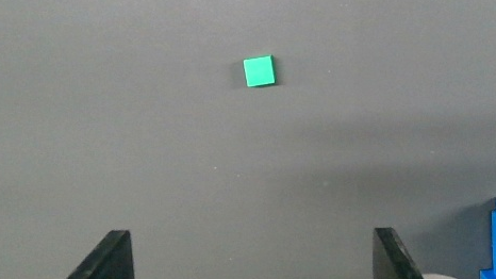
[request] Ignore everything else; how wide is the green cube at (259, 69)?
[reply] 0.037 metres.
